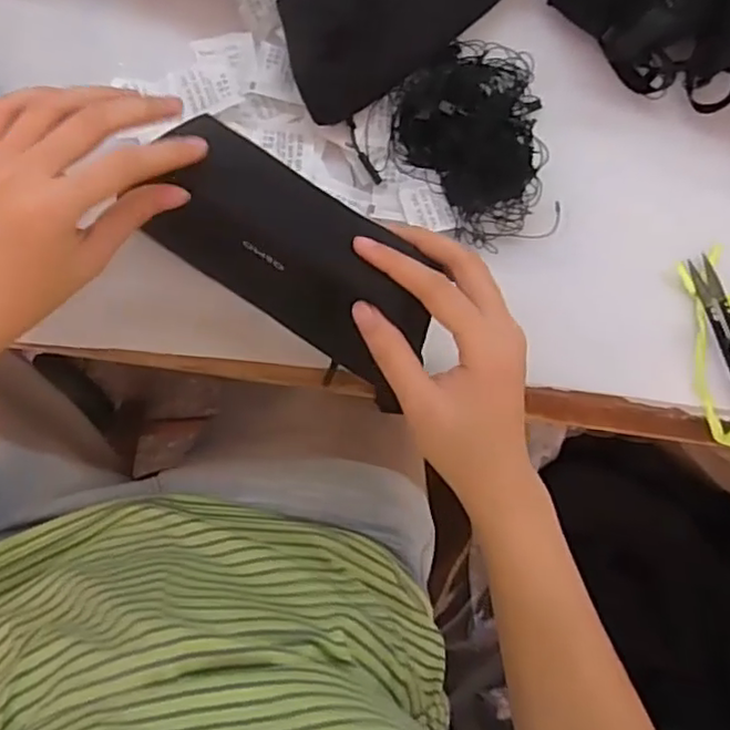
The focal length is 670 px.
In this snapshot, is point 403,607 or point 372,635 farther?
point 403,607

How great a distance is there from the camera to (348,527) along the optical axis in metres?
0.502

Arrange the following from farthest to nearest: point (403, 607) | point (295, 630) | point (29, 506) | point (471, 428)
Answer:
point (403, 607), point (29, 506), point (295, 630), point (471, 428)

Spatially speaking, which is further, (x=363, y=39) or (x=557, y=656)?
(x=363, y=39)

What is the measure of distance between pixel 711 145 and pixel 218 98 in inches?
14.12

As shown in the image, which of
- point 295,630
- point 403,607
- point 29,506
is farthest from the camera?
point 403,607

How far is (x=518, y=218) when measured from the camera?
44.3cm

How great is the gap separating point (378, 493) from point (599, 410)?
165mm

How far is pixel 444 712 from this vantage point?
47.8 cm

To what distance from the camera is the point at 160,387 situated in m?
1.189

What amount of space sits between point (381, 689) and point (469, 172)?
1.036 feet

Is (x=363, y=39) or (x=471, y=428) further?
(x=363, y=39)

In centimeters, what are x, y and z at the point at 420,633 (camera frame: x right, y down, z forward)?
(3.5, 18.1, 49.4)

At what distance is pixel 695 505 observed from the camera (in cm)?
99.7

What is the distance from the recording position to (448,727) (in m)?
0.480

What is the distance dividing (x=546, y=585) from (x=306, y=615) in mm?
136

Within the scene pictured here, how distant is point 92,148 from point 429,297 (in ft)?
0.567

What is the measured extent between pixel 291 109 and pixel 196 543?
11.27 inches

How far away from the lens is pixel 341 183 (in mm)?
427

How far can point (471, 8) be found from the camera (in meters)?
0.428

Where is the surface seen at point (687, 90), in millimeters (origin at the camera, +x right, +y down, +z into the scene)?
(225, -196, 473)

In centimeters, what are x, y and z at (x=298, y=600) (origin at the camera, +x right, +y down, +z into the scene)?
(-4.1, 13.4, 40.7)

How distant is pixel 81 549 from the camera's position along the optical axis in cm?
43.1
